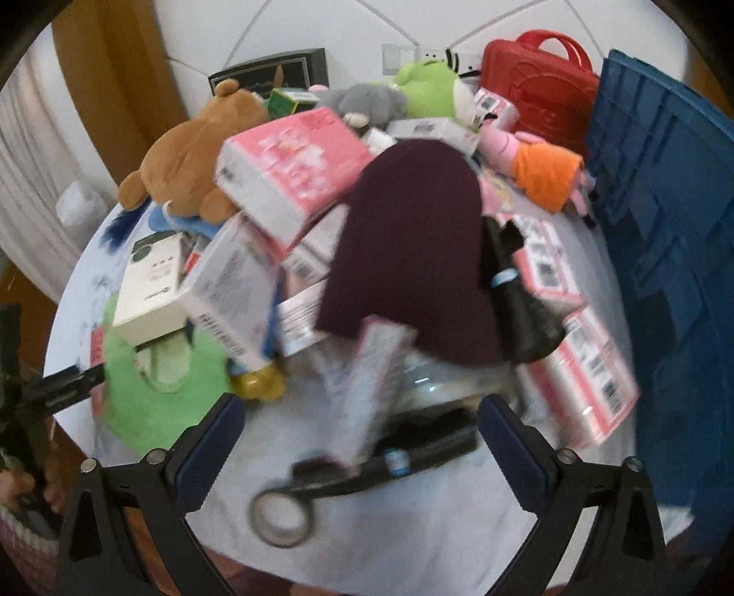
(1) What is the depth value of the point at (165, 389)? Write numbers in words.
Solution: Two hundred one millimetres
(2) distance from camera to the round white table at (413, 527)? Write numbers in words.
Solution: One hundred seventy-three millimetres
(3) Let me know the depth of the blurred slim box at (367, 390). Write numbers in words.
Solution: One hundred sixty-six millimetres
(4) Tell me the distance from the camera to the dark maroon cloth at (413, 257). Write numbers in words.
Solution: One hundred seventy-three millimetres
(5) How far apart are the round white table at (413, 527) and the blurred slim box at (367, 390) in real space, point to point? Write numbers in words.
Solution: One hundred twenty-nine millimetres
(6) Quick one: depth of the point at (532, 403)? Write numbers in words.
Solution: Two hundred seven millimetres
